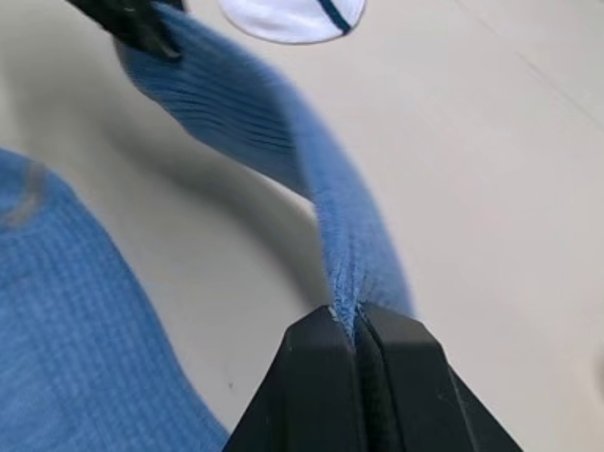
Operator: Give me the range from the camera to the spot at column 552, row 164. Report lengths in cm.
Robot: 28.2 centimeters, roughly.
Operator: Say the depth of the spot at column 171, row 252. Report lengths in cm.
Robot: About 21.3 centimeters from the camera.
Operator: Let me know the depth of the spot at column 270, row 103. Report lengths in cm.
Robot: 16.2 centimeters from the camera.
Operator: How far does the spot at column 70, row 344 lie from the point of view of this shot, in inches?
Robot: About 6.9 inches from the camera.
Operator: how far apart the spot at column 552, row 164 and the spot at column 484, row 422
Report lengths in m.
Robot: ~0.238 meters
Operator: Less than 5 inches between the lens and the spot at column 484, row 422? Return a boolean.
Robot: True
